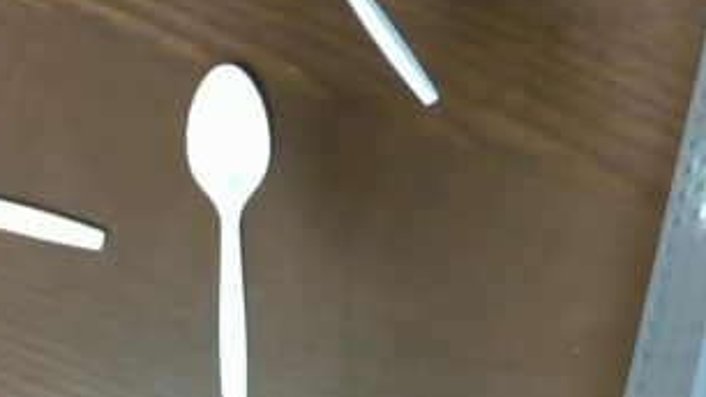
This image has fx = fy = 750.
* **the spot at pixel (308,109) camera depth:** 14 inches
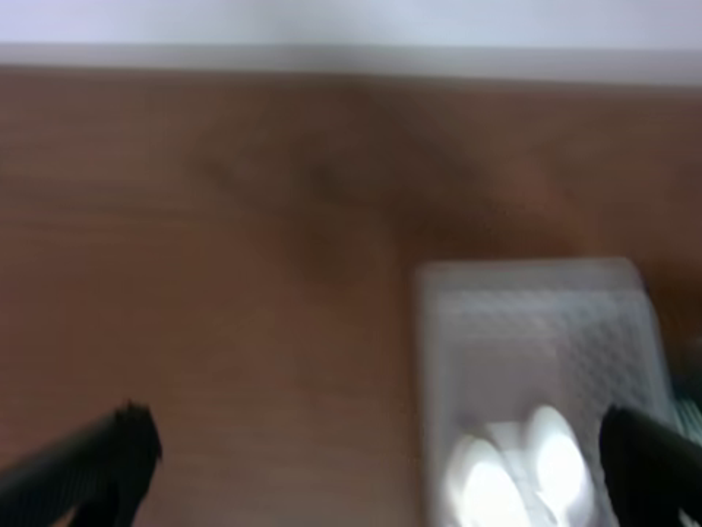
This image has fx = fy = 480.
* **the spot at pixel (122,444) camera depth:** 3 inches
